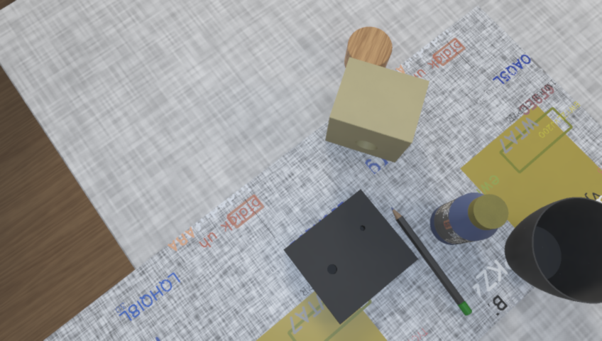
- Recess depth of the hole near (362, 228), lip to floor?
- 1.1 cm
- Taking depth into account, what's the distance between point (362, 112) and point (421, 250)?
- 16.0 cm
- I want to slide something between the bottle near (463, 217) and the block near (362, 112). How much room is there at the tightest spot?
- 6.7 cm
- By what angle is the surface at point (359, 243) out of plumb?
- 90°
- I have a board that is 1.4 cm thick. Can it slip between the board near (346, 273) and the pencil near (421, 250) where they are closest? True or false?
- false
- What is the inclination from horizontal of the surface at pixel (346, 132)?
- 90°
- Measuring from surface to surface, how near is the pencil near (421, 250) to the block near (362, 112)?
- 5.1 cm
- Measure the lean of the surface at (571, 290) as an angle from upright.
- 12°
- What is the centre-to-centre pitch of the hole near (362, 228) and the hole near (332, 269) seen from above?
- 5.3 cm
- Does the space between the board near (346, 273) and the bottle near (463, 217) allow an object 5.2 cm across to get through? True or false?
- false
